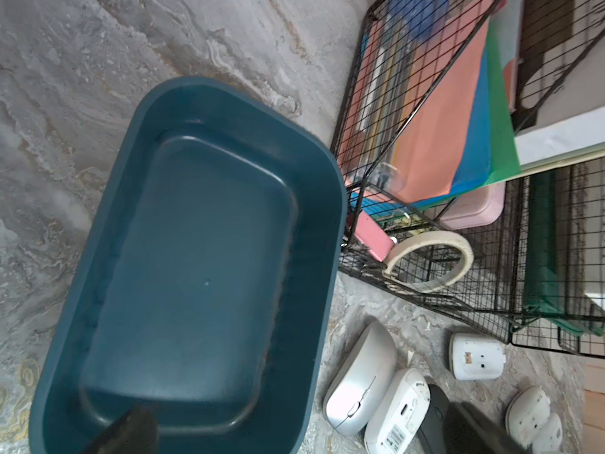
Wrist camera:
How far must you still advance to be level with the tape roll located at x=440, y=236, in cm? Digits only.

20.1

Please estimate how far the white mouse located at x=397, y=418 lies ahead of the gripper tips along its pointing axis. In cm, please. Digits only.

14.0

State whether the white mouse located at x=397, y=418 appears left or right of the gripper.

right

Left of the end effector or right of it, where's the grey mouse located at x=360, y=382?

right

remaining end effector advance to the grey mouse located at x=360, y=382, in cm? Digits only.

14.8

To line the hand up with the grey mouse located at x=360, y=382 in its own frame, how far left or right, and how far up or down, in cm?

right: 6.0 / down: 16.4

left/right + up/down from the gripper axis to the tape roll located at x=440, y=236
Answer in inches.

right: 5.3 / down: 1.7

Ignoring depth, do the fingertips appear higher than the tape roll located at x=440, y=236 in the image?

no

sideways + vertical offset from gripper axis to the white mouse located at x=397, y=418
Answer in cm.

right: 9.9 / down: 20.3

